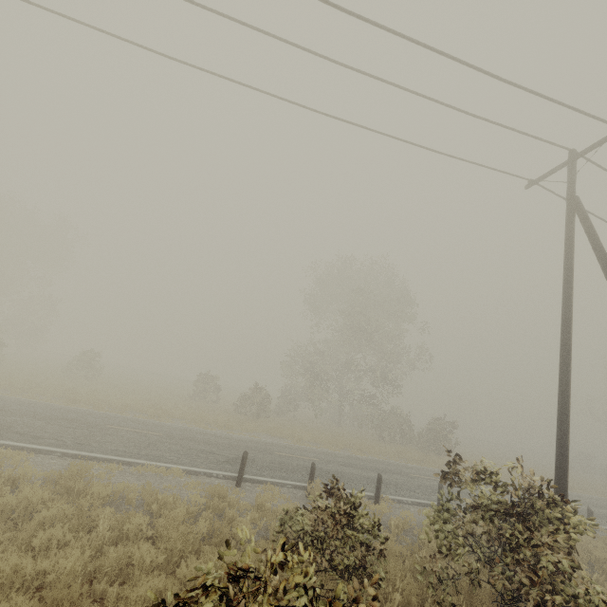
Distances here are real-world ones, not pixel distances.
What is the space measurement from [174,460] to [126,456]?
1533mm

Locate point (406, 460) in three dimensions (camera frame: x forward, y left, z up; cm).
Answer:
(2208, -749, -1142)

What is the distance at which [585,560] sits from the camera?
32.2 ft

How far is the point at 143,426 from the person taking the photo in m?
14.3

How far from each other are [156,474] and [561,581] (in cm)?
992

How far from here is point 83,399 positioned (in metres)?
17.7

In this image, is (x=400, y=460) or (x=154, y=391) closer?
(x=400, y=460)

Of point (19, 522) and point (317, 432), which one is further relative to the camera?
point (317, 432)

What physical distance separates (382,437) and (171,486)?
1007 inches

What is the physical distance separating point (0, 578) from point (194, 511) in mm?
3715

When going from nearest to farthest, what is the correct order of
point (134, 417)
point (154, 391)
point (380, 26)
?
1. point (380, 26)
2. point (134, 417)
3. point (154, 391)

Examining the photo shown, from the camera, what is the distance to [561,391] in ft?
26.5

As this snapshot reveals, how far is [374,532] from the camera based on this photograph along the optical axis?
4965 mm

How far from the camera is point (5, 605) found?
3523 mm

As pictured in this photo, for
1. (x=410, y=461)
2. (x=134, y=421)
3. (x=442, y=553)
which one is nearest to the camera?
(x=442, y=553)

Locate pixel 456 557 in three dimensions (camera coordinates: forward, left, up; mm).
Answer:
(5043, -2545, -4216)

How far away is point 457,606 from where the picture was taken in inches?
223

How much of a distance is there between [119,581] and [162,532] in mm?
898

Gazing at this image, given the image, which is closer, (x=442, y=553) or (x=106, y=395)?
(x=442, y=553)

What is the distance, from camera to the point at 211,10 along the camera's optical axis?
675cm

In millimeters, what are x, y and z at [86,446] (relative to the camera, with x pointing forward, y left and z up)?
(10133, 7235, -4766)
